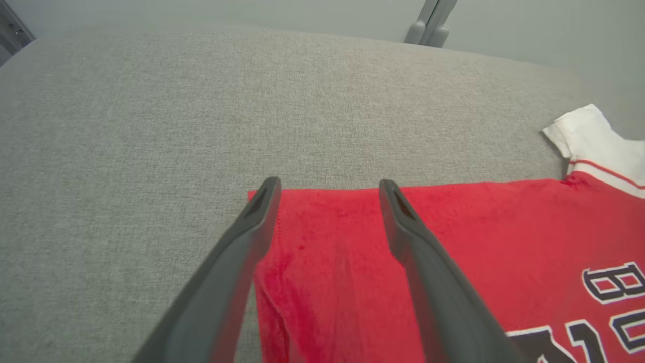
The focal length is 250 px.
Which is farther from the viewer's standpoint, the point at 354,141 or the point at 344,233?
the point at 354,141

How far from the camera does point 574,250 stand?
0.178 m

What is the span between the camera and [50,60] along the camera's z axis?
0.218m

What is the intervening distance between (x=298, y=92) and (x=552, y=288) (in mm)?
245

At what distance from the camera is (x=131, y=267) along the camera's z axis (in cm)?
13.8

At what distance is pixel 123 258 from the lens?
13.9 cm

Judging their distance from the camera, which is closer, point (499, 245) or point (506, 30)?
point (499, 245)

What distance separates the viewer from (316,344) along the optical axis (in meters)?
0.129

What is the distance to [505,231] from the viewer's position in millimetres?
175

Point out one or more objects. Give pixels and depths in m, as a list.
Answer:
- garment (478, 237): 0.171 m

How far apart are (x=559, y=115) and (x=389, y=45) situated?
8.24 inches

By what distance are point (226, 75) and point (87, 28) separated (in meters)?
0.179

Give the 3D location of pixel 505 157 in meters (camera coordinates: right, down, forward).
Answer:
(0.166, -0.015, 0.218)

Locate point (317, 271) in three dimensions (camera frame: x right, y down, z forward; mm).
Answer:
(-3, 59, 147)

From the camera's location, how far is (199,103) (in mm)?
202

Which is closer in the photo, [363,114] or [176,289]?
[176,289]

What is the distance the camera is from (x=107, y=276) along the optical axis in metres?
0.134

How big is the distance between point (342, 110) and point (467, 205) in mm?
126
